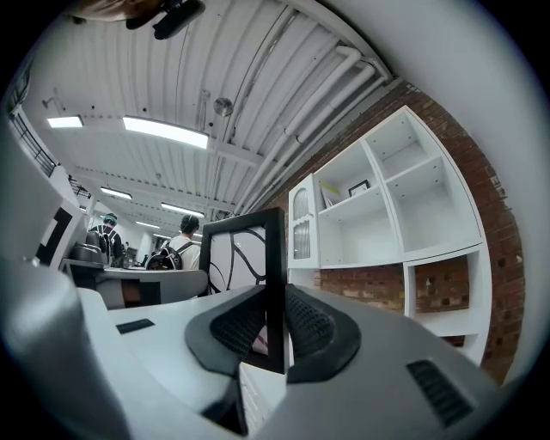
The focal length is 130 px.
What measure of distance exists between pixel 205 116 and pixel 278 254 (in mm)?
1917

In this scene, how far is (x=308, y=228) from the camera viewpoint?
778mm

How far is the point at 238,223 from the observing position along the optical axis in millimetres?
137

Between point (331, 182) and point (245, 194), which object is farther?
point (245, 194)

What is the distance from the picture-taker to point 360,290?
0.662 meters

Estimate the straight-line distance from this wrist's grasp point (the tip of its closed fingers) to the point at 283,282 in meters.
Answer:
0.014

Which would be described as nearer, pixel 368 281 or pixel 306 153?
pixel 368 281

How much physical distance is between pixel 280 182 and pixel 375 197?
1.597 metres

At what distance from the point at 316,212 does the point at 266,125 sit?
137.1 cm

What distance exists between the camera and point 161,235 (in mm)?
3487

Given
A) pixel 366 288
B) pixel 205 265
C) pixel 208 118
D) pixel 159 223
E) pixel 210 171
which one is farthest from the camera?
pixel 159 223

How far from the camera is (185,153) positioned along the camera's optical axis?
5.810ft

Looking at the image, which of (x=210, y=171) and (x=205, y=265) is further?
(x=210, y=171)

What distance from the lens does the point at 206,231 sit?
14.9 cm

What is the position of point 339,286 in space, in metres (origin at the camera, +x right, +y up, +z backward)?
(0.440, -0.461, -0.800)

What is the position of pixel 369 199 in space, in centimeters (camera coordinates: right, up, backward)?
(45.7, 10.2, -54.8)

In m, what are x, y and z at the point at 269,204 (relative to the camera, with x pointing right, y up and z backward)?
(-0.118, 0.295, -2.288)

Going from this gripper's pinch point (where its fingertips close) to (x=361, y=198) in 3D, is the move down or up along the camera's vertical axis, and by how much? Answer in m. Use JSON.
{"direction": "up", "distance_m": 0.160}

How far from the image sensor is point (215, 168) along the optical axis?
83.66 inches

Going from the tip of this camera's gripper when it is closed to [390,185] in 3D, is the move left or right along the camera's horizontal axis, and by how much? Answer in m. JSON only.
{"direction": "right", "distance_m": 0.475}

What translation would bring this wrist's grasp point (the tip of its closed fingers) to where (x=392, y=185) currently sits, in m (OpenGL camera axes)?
(0.485, 0.199, -0.313)

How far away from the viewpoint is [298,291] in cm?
9.3

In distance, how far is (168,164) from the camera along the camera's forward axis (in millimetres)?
1963

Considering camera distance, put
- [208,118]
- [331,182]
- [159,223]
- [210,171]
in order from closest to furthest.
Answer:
[331,182], [208,118], [210,171], [159,223]

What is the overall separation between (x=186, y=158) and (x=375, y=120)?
2.637m

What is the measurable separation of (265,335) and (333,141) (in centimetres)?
151.1

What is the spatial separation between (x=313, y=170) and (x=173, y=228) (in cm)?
452.7
